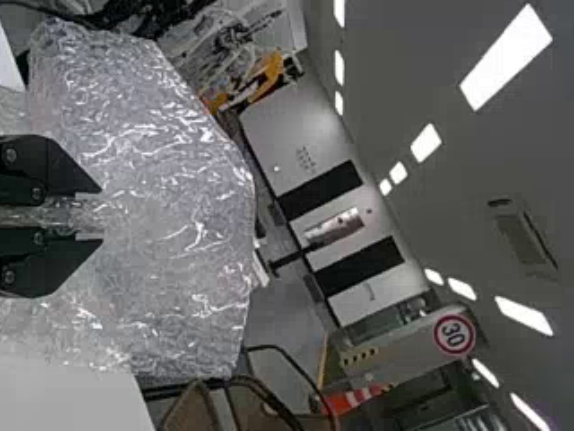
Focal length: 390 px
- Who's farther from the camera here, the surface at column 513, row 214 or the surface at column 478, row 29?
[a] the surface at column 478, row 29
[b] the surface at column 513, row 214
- b
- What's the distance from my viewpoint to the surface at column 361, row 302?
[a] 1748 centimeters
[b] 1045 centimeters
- b
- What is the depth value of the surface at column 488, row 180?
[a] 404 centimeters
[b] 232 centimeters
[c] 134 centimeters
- a
